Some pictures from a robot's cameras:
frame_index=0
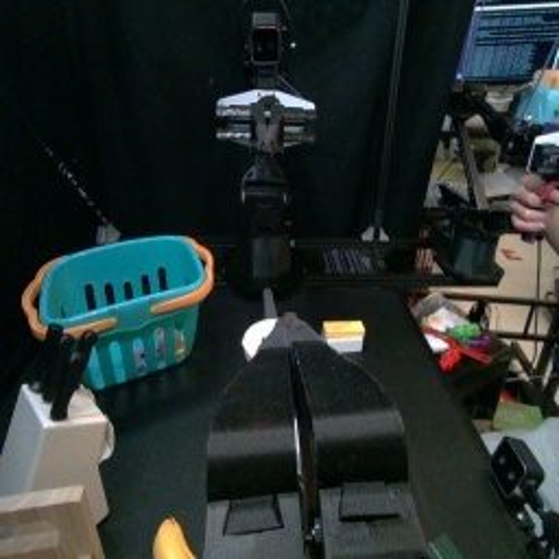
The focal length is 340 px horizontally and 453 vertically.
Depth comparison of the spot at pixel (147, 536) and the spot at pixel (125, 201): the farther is the spot at pixel (125, 201).
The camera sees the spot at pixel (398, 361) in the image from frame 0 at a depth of 0.587 metres.
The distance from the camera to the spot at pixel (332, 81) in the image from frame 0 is 0.823 metres.
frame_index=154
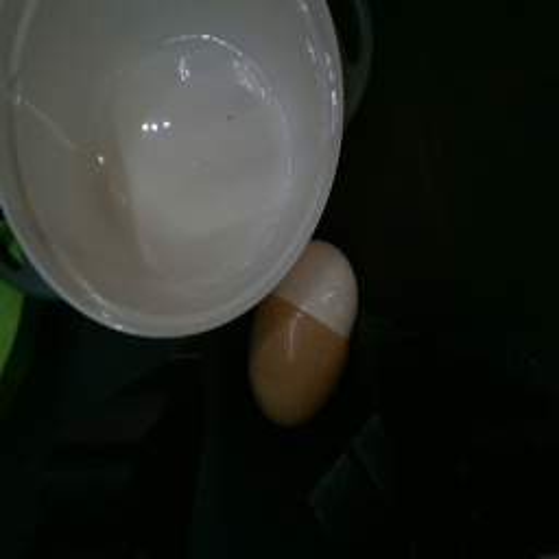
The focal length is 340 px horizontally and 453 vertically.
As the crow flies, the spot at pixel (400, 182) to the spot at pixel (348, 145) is 0.030 metres.
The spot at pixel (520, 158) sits 0.174 metres from the camera.
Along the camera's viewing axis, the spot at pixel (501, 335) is 0.172 metres out.
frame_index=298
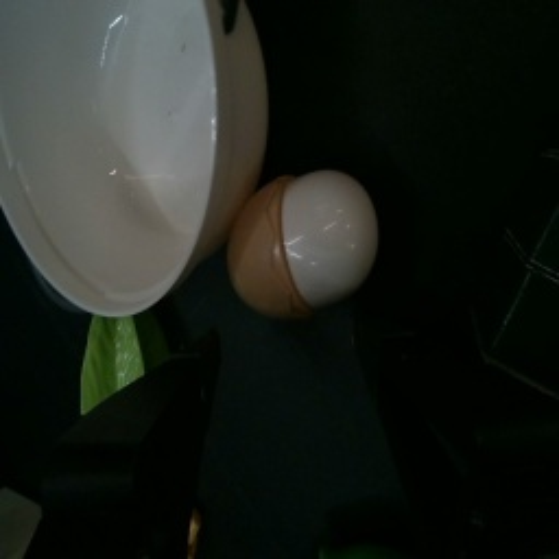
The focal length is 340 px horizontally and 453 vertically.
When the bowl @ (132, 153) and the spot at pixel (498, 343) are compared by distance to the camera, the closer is the spot at pixel (498, 343).
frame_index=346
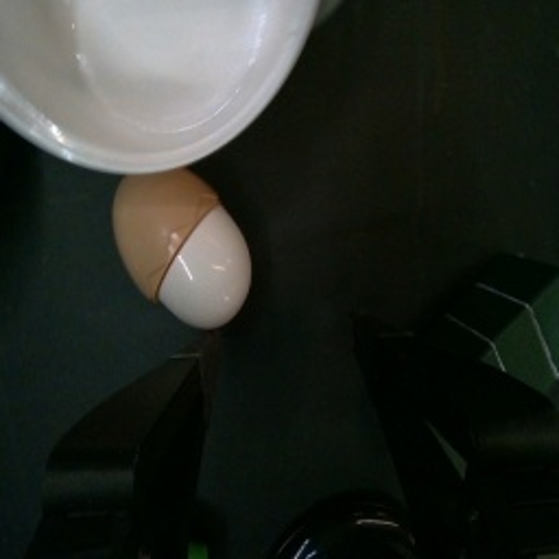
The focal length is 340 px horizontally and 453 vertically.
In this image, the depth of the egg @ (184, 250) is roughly 0.131 metres.
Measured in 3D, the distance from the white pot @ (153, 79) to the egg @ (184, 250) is 0.062 metres.
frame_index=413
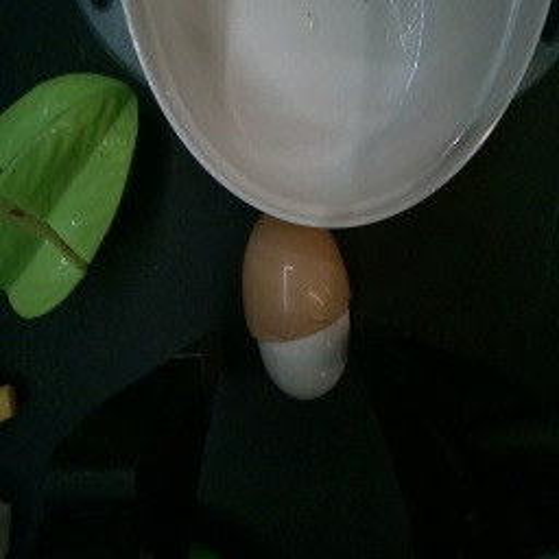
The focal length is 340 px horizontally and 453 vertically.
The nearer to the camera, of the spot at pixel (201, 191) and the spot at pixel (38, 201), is the spot at pixel (38, 201).
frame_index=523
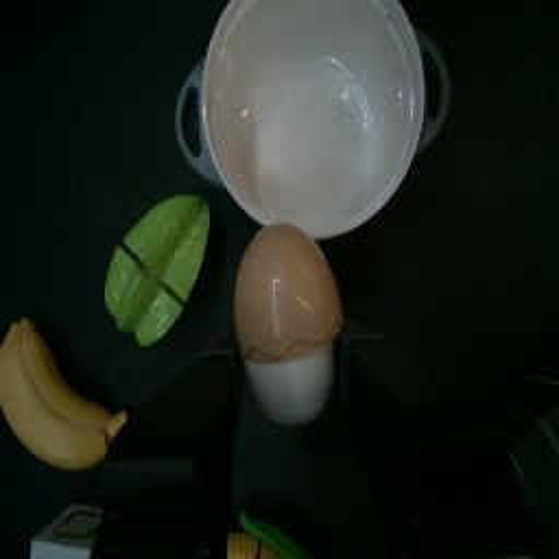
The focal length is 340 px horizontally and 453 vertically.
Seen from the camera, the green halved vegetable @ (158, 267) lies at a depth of 0.199 metres.
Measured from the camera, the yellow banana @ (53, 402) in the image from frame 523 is 0.209 metres away.
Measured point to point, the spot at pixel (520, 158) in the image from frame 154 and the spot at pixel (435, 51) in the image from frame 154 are 0.060 metres apart.
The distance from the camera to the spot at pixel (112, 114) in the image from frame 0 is 0.851 metres.
